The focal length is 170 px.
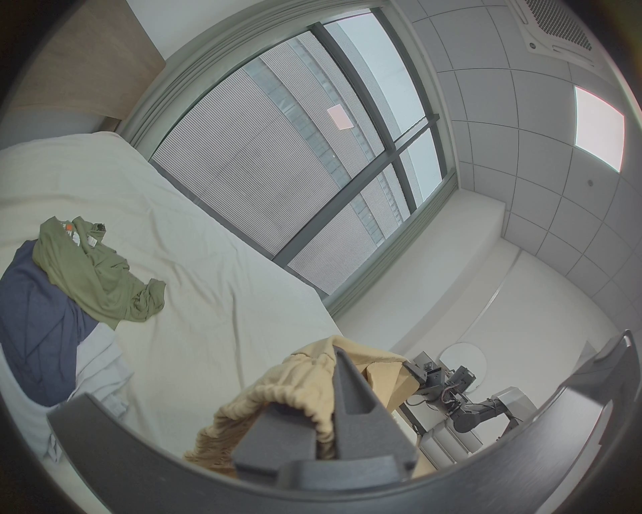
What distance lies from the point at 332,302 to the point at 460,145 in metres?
2.588

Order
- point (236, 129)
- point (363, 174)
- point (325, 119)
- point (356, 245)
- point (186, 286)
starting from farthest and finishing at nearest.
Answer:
point (356, 245), point (363, 174), point (325, 119), point (236, 129), point (186, 286)

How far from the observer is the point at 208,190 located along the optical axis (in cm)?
115.7

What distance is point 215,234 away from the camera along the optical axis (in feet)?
2.813

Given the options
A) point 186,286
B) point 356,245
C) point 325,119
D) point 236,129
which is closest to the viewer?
point 186,286

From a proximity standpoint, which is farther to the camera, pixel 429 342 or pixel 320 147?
pixel 429 342

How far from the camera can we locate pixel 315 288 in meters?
2.035

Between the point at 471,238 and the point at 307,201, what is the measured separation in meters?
2.027

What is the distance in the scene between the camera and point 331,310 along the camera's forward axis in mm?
2084

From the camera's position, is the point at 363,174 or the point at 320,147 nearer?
the point at 320,147

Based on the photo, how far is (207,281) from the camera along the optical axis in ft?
1.717

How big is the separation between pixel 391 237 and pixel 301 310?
1542 mm

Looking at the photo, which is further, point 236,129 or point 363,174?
point 363,174

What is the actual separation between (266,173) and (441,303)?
228.0 cm

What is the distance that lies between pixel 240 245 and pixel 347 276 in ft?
4.749

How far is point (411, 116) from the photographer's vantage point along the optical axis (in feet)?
5.059

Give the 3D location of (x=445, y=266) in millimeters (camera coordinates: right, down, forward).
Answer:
(1488, 105, 1780)

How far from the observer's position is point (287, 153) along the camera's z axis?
1.289 meters

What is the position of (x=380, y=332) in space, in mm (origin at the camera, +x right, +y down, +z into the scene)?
(694, 873, 1844)

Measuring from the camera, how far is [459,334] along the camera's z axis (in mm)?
1812

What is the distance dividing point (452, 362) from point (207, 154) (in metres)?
3.392

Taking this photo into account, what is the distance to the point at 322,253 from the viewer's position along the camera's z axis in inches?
72.32

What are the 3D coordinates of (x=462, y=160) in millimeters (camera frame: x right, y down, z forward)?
(1902, -1291, 1710)
